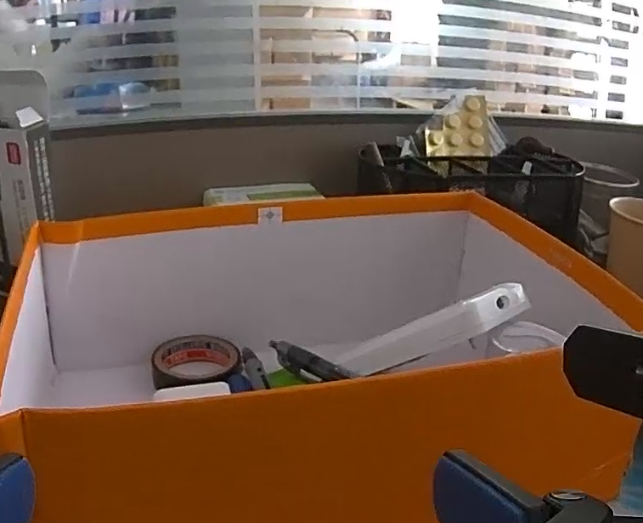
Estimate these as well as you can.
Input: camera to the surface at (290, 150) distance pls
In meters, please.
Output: 0.54 m
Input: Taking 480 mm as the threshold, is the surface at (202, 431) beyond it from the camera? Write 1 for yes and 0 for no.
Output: 0
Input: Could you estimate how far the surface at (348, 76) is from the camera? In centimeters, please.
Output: 54 cm
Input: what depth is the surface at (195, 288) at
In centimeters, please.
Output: 39 cm
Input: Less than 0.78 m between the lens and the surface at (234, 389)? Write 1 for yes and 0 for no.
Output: 1
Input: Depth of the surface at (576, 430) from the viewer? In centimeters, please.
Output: 25 cm
